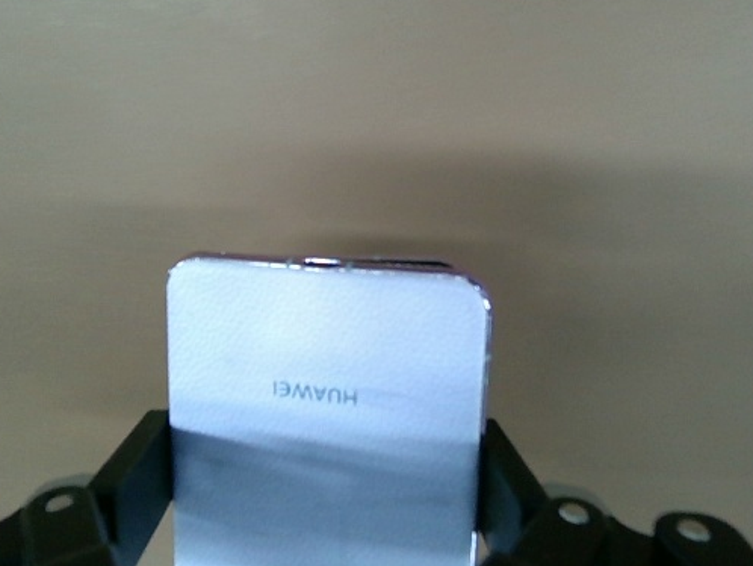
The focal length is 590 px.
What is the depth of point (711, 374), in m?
0.238
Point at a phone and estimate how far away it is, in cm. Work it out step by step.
Position in the image: (328, 379)
Edges: (170, 418), (484, 418)
Size in the image = 484 - 170 = 314 px
Physical size ~ 7.2 cm
Distance from the camera = focal length * physical size / size in the image = 590 * 7.2 / 314 = 13.5 cm
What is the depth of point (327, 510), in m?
0.131
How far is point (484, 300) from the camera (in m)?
0.122
